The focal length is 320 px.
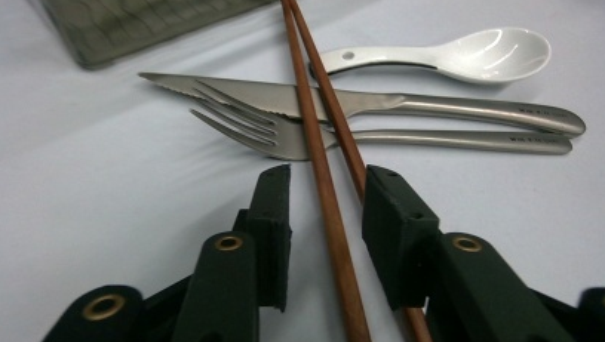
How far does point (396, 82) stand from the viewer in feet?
0.59

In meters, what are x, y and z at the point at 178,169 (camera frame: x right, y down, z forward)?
(-0.052, -0.001, 0.134)

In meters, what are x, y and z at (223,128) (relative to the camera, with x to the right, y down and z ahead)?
(-0.032, -0.017, 0.130)

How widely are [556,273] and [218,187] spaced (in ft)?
0.47

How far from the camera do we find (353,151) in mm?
142

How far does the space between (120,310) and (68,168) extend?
0.10 m

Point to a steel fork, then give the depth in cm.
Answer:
(245, 126), 14.1 cm

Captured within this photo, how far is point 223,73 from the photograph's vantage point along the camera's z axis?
16.7 centimetres

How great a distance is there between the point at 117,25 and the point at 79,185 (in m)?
0.10

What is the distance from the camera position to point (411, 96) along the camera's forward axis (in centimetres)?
16.7

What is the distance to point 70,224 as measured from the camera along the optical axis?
11.6cm

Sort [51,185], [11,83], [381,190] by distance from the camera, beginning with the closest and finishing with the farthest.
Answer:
[381,190] < [51,185] < [11,83]

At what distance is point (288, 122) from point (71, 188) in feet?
0.30

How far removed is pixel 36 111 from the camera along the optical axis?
0.456 feet

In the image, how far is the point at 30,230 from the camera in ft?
0.37

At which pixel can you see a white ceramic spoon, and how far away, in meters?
[488, 54], 0.187 meters

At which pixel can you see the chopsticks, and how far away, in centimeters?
[309,105], 15.3 centimeters

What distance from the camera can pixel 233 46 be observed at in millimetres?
179

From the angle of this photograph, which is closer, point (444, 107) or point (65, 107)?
point (65, 107)
